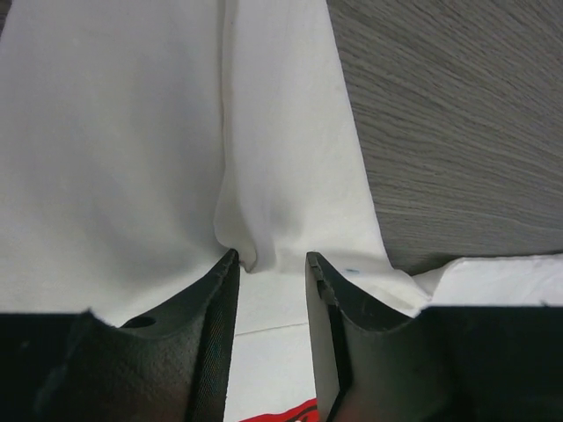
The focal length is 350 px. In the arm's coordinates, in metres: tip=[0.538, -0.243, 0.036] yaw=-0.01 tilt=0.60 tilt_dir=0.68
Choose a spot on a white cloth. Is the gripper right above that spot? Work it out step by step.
White cloth: at (115, 132)
Where the gripper would land: (266, 246)
Offset right in the picture ≈ -0.051 m
Offset up in the picture ≈ 0.057 m
Picture right, in the arm's axes = (cos(yaw), sin(yaw)) = (cos(-0.01), sin(-0.01)) = (1.000, -0.010)
Picture up, in the arm's axes = (-sin(yaw), cos(yaw)) = (0.010, 1.000)
Move = offset right × picture right + offset up × picture up = -0.051 × (1.000, -0.010) + 0.057 × (0.010, 1.000) = (-0.050, 0.058) m
New position = tip + move = (0.538, -0.243) + (-0.050, 0.058) = (0.488, -0.185) m
Distance to move = √((-0.050)² + 0.058²) = 0.077 m
Lined up (within 0.02 m)? 0.077 ≥ 0.02, so no
